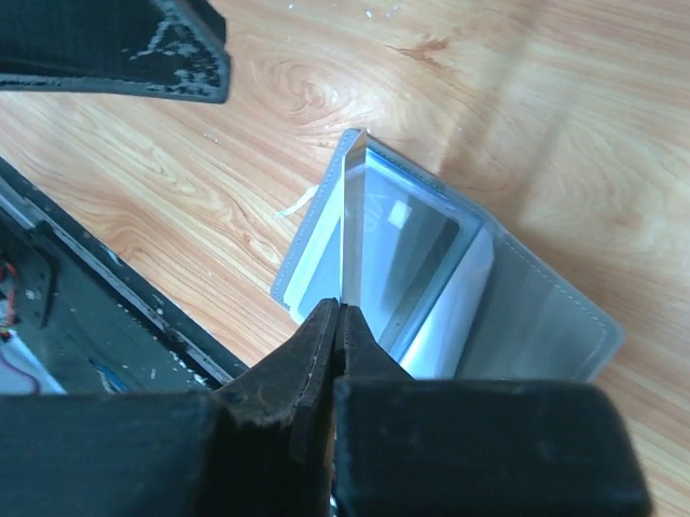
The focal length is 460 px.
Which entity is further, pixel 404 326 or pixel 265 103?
pixel 265 103

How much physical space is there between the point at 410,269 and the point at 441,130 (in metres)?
0.06

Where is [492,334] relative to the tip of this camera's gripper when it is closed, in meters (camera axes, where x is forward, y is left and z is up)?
(0.025, -0.058, -0.012)

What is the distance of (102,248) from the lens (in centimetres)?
36.8

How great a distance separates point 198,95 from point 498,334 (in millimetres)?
129

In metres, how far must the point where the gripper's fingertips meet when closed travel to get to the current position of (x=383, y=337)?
0.07

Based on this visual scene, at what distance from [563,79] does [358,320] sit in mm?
129

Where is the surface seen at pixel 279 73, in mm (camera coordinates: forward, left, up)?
(249, 35, 100)

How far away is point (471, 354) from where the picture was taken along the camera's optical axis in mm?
183

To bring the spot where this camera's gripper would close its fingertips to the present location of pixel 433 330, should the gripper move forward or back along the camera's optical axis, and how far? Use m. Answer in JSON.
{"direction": "forward", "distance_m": 0.054}

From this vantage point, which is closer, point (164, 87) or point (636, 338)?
point (164, 87)

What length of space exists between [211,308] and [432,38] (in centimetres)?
20.6

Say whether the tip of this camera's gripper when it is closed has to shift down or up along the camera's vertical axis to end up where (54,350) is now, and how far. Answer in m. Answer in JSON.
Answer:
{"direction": "down", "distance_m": 0.065}

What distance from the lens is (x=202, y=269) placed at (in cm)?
30.3

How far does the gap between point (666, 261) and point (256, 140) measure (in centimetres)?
20.7

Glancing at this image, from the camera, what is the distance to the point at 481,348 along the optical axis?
179 millimetres

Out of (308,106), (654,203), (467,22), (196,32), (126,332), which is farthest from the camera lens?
(126,332)

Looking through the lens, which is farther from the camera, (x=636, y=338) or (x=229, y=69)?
(x=636, y=338)

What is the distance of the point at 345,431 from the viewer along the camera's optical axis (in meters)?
0.03

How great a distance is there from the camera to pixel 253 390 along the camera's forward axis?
78 mm

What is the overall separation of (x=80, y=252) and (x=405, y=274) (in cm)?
30.9

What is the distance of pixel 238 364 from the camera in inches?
11.84

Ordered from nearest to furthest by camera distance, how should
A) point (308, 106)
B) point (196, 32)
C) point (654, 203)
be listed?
point (196, 32) < point (654, 203) < point (308, 106)

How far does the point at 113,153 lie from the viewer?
34.1cm

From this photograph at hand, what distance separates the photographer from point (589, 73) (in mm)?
170

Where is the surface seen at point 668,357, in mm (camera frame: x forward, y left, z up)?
(167, -120, -37)

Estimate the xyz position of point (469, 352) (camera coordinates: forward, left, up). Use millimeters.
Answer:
(184, -50, -38)
